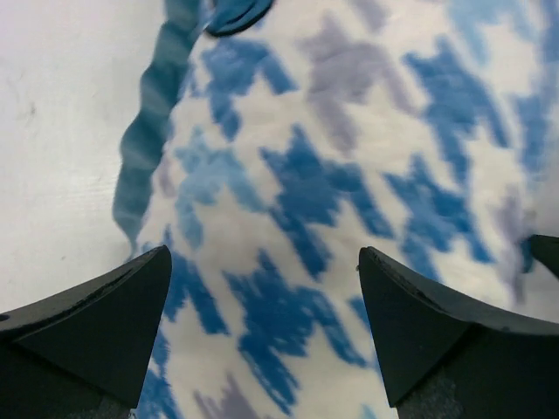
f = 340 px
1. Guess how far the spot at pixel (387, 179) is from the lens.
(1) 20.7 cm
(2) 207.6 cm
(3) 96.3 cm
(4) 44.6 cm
1
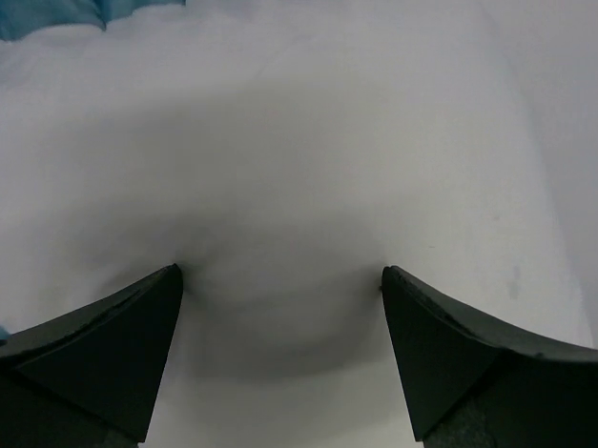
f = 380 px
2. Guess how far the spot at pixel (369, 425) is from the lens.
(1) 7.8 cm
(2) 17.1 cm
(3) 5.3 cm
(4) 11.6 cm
2
